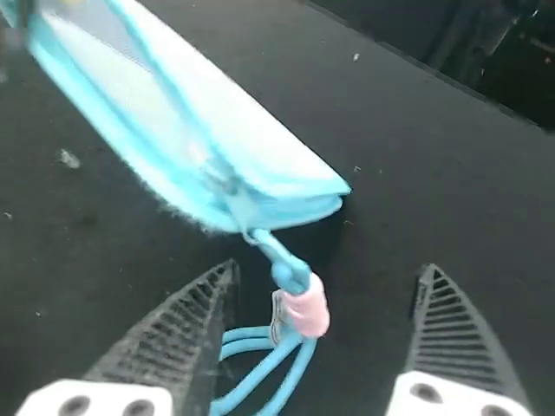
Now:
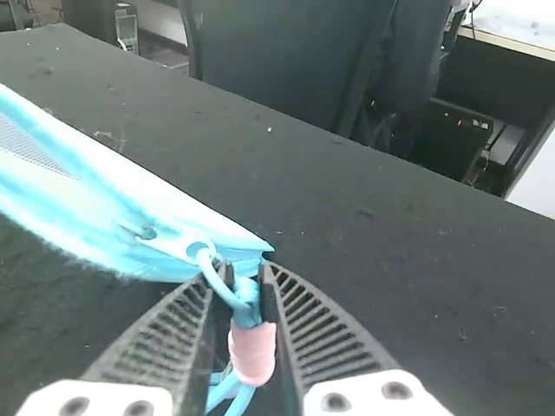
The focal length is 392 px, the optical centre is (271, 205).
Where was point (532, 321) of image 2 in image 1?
out of view
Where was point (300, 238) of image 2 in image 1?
[378, 178]
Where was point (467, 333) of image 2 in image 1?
[543, 305]
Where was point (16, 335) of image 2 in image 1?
[95, 228]
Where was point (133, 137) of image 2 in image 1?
[214, 43]
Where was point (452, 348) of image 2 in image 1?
[524, 318]
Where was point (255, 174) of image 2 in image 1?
[337, 101]
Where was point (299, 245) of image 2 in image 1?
[376, 185]
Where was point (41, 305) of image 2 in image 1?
[119, 203]
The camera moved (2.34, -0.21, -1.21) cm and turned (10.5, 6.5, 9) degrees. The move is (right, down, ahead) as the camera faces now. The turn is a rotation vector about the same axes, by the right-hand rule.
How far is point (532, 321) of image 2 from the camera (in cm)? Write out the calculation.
In image 1: out of view, so can't triangulate
Depth: about 27.8 cm
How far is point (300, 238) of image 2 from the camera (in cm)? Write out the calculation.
In image 1: (378, 178)
Lens distortion: small
With the camera's turn undone = (378, 178) rotated by (-10.5, -6.5, -9) degrees = (332, 237)
Shift in x = 332 - 300 = 32 px
Pixels from centre = 332 - 271 = 61 px
Depth = (focal length * move right - pixels from centre * move ahead) / shift = (392 * 2.34 - 61 * (-1.21)) / 32 = (917.28 - (-73.81)) / 32 = 991.09 / 32 = 31.0 cm
